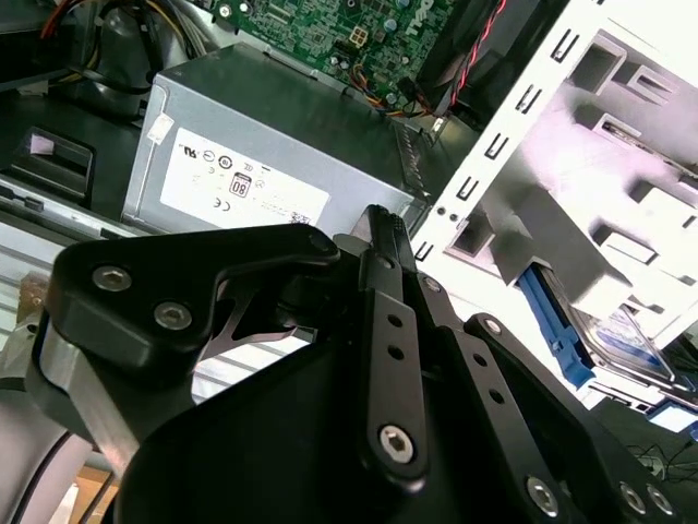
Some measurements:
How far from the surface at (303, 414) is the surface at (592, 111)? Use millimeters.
347 mm
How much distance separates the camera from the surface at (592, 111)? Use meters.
0.325 m
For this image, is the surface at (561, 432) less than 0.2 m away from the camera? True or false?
true
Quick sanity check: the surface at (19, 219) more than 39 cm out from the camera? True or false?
false
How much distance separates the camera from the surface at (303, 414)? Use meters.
0.072 m
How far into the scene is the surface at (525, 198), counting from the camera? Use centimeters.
37.5 cm
